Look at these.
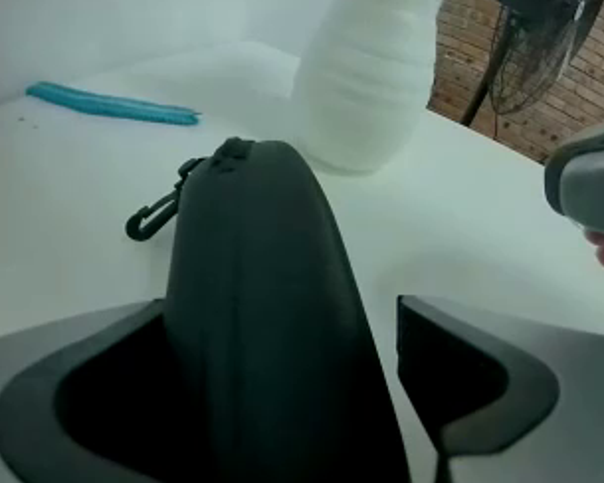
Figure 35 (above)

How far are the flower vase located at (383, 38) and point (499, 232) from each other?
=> 0.176 metres
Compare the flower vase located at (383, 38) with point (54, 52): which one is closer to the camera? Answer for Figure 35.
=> The flower vase located at (383, 38)
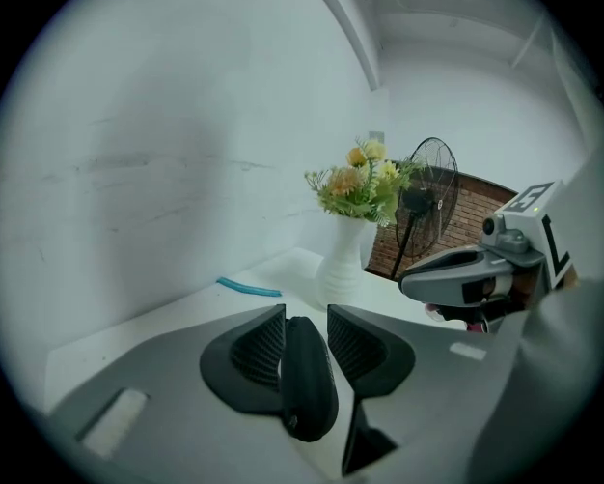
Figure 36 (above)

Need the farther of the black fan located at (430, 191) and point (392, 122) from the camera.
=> Point (392, 122)
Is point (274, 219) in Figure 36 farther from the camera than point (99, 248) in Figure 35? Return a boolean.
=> True
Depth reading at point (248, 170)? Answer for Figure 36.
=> 0.330 metres
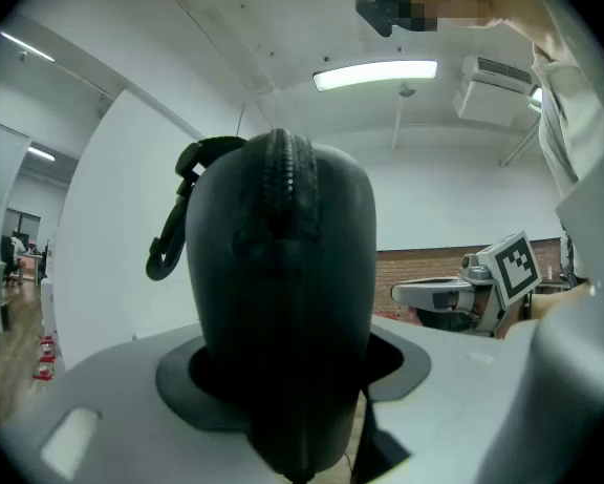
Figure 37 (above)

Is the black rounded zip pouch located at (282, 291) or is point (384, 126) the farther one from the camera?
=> Point (384, 126)
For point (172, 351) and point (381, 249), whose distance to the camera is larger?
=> Point (381, 249)
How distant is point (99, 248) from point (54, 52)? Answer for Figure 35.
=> 0.211 metres
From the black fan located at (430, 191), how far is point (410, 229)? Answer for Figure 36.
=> 0.296 metres
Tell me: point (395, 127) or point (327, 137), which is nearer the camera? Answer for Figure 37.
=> Point (395, 127)
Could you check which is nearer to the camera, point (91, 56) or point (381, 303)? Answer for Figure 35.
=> Point (381, 303)
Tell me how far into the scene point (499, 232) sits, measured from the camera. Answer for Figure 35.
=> 0.222 metres
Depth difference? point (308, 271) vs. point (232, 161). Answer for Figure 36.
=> 0.150 metres
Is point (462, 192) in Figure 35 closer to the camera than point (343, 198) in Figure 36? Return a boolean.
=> False
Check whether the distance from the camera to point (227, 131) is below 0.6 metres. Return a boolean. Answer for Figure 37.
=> False
